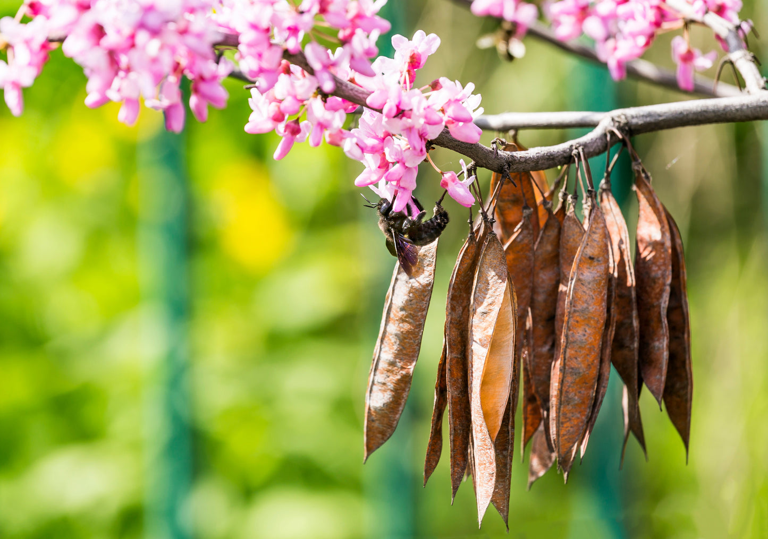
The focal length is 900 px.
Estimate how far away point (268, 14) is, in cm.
23.6
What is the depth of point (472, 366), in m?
0.273
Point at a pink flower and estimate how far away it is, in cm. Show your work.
Location: (413, 53)
Edges: (403, 81), (424, 33)
Apparent span = sqrt((424 - 403)^2 + (81 - 33)^2) = 52 px
Actual span: about 1.6 cm
Depth = focal length * actual span / apparent span = 900 * 1.6 / 52 = 27.7 cm
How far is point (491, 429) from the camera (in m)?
0.273
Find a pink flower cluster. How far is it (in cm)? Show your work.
Location: (379, 120)
Edges: (252, 100), (480, 130)
Apparent span = sqrt((480 - 252)^2 + (130 - 100)^2) = 230 px
Actual span: about 6.8 cm
Depth = focal length * actual span / apparent span = 900 * 6.8 / 230 = 26.6 cm
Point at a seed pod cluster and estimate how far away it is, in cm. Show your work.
Location: (540, 331)
Edges: (368, 454), (669, 214)
Apparent span = sqrt((669 - 368)^2 + (454 - 214)^2) = 385 px
Actual span: about 12.3 cm
Depth = focal length * actual span / apparent span = 900 * 12.3 / 385 = 28.8 cm
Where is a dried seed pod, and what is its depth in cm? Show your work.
Location: (490, 361)
Edges: (481, 520), (495, 234)
Apparent span = sqrt((495 - 481)^2 + (520 - 234)^2) = 286 px
Actual span: about 8.7 cm
Depth = focal length * actual span / apparent span = 900 * 8.7 / 286 = 27.4 cm
